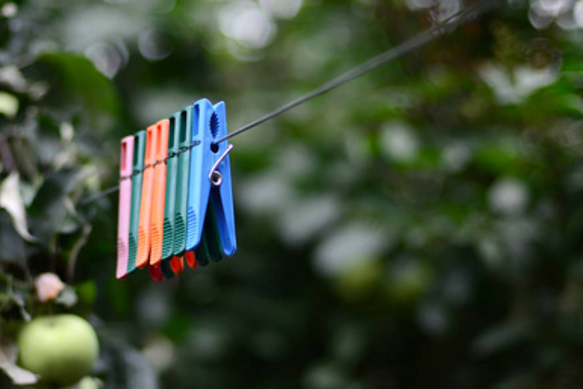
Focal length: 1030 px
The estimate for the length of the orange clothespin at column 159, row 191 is 3 inches.
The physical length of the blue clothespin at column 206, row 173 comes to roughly 3 inches.
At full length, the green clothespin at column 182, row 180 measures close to 3 inches.
